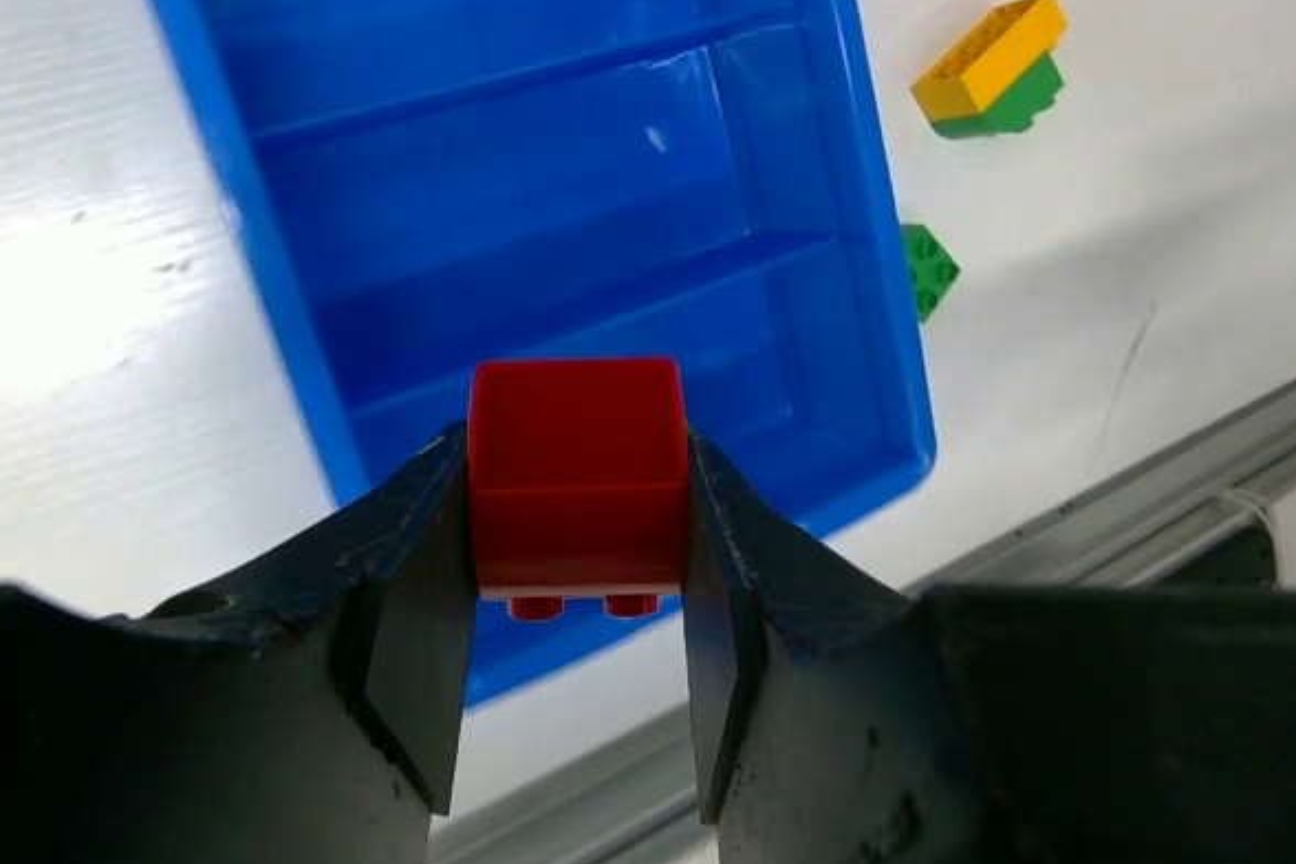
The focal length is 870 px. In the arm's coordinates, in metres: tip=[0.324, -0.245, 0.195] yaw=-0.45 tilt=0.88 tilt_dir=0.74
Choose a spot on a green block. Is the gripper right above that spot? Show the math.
Green block: pixel (1010, 115)
Going straight down, the gripper lands at: (582, 452)
Offset right in the picture ≈ 0.254 m
Offset up in the picture ≈ 0.104 m
Picture right, in the arm's axes = (cos(yaw), sin(yaw)) = (cos(-0.45), sin(-0.45)) = (0.900, -0.435)
Picture up, in the arm's axes = (-sin(yaw), cos(yaw)) = (0.435, 0.900)
Move = offset right × picture right + offset up × picture up = 0.254 × (0.900, -0.435) + 0.104 × (0.435, 0.900) = (0.274, -0.017) m
Goal = tip + move = (0.324, -0.245) + (0.274, -0.017) = (0.598, -0.262) m
Length of the move = √(0.274² + (-0.017)²) = 0.275 m
Lined up (within 0.02 m)? 0.275 ≥ 0.02, so no
